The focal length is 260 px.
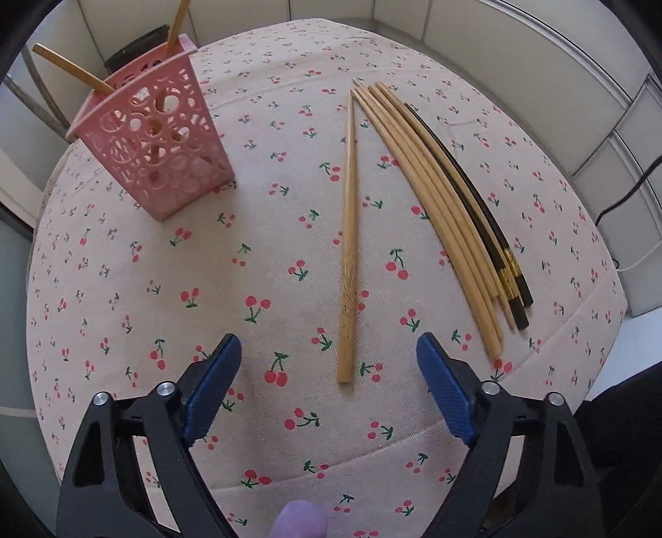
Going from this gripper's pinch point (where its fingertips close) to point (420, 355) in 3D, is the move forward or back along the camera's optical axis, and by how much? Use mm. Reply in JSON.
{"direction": "back", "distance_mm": 23}

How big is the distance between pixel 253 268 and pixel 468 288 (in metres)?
0.115

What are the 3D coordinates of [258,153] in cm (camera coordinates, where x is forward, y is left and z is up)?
(15.9, 5.1, 8.1)

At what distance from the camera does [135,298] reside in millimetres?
122

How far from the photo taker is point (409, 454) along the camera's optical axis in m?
0.095

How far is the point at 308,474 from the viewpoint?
92 mm

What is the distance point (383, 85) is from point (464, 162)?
111 mm

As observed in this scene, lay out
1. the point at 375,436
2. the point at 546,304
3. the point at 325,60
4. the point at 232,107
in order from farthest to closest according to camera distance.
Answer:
the point at 325,60
the point at 232,107
the point at 546,304
the point at 375,436

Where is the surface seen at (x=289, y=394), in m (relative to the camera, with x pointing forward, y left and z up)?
(0.107, 0.019, -0.057)

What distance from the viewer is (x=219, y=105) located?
0.186 meters

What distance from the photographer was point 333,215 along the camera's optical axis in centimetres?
14.0

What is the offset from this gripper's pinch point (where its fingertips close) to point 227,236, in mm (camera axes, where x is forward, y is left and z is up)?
(5, 58, 54)

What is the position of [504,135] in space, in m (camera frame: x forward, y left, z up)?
(0.177, -0.166, 0.129)

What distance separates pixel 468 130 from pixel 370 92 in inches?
3.72

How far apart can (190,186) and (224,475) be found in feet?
0.547

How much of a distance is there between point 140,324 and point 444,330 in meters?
0.169

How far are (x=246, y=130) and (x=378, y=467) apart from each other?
23.5 centimetres

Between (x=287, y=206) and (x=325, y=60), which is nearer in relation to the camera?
(x=287, y=206)

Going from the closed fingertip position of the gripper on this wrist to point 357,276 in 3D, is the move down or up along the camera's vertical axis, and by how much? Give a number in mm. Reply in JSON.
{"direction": "up", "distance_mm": 32}

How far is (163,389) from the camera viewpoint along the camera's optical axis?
0.065 m

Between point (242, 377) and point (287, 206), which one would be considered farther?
point (287, 206)

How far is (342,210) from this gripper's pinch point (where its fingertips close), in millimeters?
70

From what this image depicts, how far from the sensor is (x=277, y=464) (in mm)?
94

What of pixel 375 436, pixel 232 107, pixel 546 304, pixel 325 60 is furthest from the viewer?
pixel 325 60

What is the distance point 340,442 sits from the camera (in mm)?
99

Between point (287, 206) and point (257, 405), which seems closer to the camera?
point (257, 405)

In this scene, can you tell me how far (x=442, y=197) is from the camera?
14.4 centimetres
